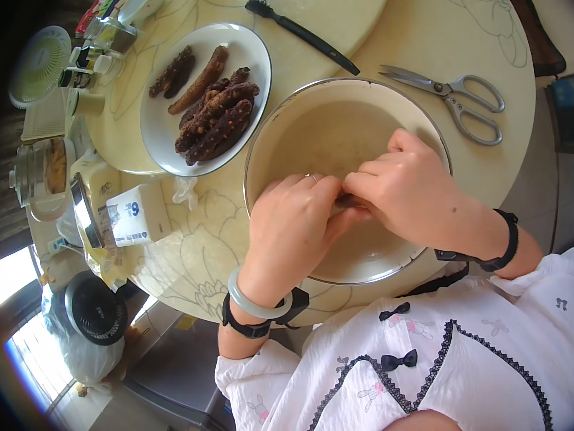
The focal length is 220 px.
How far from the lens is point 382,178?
162mm

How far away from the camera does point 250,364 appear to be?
24.0 cm

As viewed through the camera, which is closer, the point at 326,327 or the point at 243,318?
the point at 243,318

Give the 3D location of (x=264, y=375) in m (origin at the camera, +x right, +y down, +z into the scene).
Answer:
(-0.039, 0.220, 0.244)

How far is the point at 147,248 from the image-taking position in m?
0.38

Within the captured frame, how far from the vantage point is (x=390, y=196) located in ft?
0.51

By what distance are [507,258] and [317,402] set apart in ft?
0.85

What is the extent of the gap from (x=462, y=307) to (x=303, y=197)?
218 mm

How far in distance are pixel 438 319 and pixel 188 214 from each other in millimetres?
377

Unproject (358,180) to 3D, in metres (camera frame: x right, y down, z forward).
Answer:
(0.061, -0.031, 0.182)

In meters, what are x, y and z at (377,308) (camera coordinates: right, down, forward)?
(0.116, 0.124, 0.254)

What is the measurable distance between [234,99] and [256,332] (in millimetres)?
249

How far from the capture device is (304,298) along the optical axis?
26.3 cm

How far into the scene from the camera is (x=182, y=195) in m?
0.30

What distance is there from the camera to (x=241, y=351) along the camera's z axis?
0.27m

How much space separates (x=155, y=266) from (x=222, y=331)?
8.58 inches

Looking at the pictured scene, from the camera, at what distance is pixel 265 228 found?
0.624 feet

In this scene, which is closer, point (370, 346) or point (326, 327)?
point (370, 346)

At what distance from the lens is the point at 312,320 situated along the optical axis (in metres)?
0.34

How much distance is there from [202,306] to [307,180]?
33.1 cm
